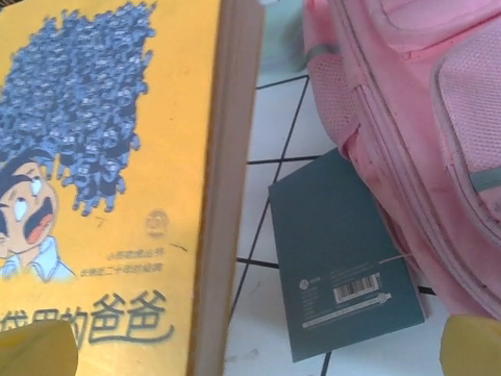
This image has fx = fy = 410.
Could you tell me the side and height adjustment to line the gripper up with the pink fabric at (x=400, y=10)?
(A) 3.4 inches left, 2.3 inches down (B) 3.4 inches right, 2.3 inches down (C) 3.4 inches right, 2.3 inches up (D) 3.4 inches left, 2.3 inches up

C

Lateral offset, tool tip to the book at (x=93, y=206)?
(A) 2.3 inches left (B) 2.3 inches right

A

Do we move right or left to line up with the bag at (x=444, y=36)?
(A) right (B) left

A

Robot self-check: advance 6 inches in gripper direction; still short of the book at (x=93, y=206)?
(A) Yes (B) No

B

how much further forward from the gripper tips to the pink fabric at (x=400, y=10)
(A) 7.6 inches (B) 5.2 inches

A

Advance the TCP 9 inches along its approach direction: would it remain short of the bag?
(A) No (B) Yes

A

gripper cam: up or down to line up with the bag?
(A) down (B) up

B

